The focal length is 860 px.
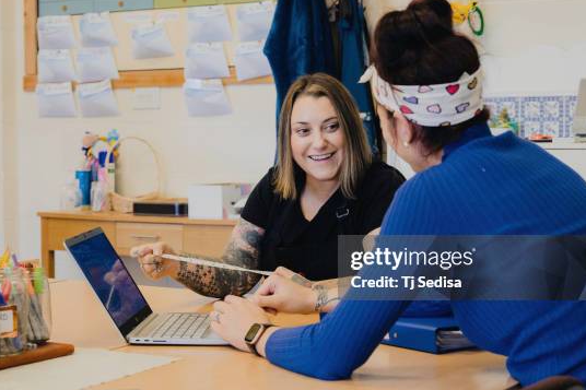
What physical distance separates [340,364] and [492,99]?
7.92ft

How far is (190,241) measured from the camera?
3729mm

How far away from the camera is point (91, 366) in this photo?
1.52 metres

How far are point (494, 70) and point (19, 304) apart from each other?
2564 millimetres

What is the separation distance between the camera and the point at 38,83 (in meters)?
4.45

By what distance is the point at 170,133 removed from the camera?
4.19 metres

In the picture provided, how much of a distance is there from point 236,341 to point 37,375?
37cm

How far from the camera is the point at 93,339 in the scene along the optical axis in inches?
68.6

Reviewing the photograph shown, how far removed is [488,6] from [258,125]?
1144 millimetres

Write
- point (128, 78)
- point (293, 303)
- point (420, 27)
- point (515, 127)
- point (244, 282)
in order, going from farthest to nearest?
point (128, 78)
point (515, 127)
point (244, 282)
point (293, 303)
point (420, 27)

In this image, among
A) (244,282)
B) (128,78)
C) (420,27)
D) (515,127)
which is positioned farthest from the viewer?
(128,78)

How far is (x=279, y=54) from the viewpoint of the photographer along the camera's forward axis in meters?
3.65

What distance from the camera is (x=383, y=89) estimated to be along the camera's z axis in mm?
1503

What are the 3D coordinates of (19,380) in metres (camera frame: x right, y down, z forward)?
(-0.45, 0.31, 1.42)

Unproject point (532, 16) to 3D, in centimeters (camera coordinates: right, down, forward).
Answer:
(99, -73, 356)

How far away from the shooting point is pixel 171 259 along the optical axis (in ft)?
7.25

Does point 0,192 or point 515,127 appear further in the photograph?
point 0,192

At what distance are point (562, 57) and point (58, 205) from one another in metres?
2.58

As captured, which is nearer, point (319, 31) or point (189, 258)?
point (189, 258)

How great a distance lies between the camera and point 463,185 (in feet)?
4.57

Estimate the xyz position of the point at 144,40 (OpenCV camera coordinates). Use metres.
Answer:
(-0.72, -0.75, 4.18)

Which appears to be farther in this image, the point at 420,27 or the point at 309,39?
the point at 309,39

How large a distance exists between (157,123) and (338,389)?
118 inches
